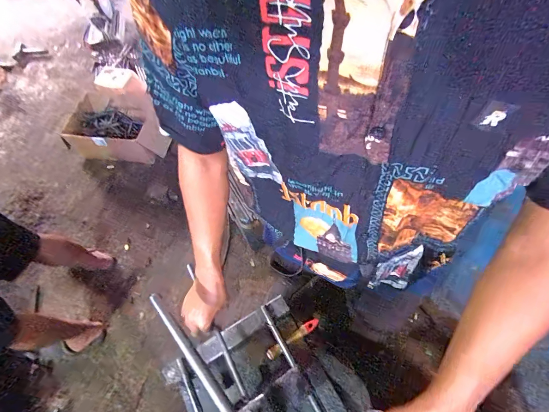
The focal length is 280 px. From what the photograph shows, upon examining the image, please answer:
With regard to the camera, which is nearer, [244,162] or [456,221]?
[456,221]

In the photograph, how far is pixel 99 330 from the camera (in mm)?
1300

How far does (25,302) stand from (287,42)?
1742mm

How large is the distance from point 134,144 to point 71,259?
88.9cm

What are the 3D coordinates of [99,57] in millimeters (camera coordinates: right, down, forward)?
(-1392, -1181, 2222)

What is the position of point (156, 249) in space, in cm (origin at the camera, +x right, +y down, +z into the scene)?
(-61.4, 22.6, 146.0)

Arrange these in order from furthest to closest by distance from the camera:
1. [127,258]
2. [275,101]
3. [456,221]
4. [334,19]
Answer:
[127,258] → [456,221] → [275,101] → [334,19]

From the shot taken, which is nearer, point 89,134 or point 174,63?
point 174,63

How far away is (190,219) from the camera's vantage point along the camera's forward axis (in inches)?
19.30

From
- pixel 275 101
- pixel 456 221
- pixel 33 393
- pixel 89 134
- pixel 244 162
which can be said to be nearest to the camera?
pixel 275 101

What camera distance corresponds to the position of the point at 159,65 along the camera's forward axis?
0.286 metres

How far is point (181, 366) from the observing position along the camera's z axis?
582 mm

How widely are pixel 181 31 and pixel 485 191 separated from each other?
0.299 meters

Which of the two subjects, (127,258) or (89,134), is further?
(89,134)

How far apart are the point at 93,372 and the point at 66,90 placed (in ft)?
6.461

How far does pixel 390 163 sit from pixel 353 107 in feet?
0.213

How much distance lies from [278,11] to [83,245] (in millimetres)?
1820

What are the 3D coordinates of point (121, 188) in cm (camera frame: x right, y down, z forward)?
(-102.9, -11.9, 188.0)

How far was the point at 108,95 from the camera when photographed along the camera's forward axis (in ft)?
5.852

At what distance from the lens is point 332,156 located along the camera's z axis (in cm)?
26.5

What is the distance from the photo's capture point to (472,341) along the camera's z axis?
12.94 inches

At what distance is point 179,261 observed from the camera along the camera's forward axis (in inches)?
59.28

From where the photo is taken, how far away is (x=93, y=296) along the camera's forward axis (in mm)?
1333
